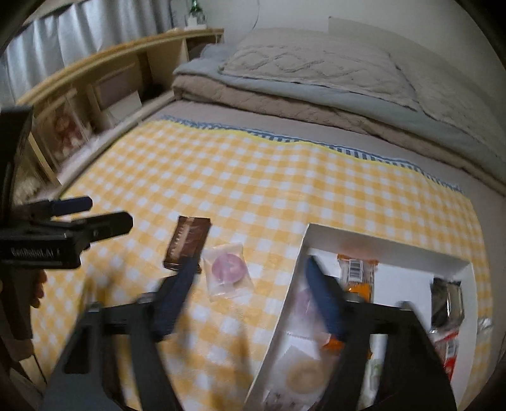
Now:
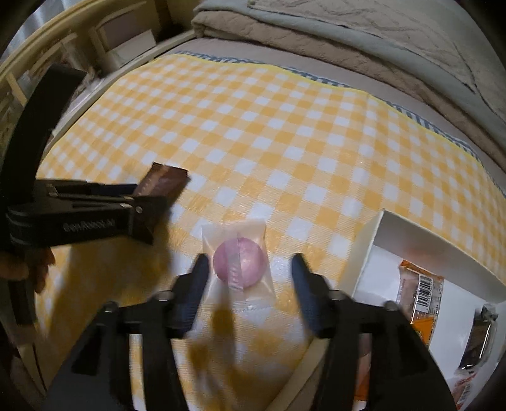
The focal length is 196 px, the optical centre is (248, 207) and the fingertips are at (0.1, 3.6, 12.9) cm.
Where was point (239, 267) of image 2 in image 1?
[229, 271]
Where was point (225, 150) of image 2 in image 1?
[211, 201]
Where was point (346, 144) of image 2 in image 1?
[292, 187]
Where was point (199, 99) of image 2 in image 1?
[188, 163]
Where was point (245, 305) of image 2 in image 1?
[235, 294]
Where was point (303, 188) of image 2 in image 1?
[265, 220]
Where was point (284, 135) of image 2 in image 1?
[250, 188]
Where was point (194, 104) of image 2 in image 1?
[184, 167]
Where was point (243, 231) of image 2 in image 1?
[228, 250]
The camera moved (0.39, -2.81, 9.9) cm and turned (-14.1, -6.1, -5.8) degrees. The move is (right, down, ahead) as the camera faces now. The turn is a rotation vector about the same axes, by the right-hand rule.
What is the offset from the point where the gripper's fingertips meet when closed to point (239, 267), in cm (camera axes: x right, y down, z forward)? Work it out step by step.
In image 1: (229, 271)
Lens distortion: small
Corrected for the turn = (229, 271) rotated by (14.1, 6.1, 5.8) degrees = (247, 219)
Disparity in y = 219 - 267 = -48 px
Pixels from centre = 219 - 207 = 12 px
Depth = (focal length * move down - pixels from centre * move ahead) / disparity = (196 * (-2.81) - 12 * 9.9) / (-48) = (-550.76 - 118.8) / (-48) = -669.56 / (-48) = 13.9 cm
Right of the camera = (x - centre x) * depth / focal length = (239 - 248) * 13.9 / 196 = -0.6 cm
Down from the camera = (y - centre y) * depth / focal length = (267 - 207) * 13.9 / 196 = 4.3 cm
Offset = (right, down, depth) - fingertips = (-0.6, 4.3, 13.9) - (0.1, 3.6, 12.9) = (-0.7, 0.7, 1.0) cm
Between the fingers? maybe
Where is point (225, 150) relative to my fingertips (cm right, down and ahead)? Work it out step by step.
In image 1: (211, 201)
Lens distortion: small
Corrected for the turn = (211, 201) rotated by (14.1, 6.1, 5.8) degrees = (235, 149)
Disparity in x = 235 - 225 = 10 px
Pixels from centre = 235 - 248 = -13 px
Depth = (focal length * move right - pixels from centre * move ahead) / disparity = (196 * 0.39 - (-13) * 9.9) / 10 = (76.44 - (-128.7)) / 10 = 205.14 / 10 = 20.5 cm
Right of the camera ~ -2.5 cm
Down from the camera ~ -6.2 cm
Offset = (right, down, depth) - fingertips = (-2.5, -6.2, 20.5) - (0.1, 3.6, 12.9) = (-2.6, -9.8, 7.6) cm
Between the fingers? no
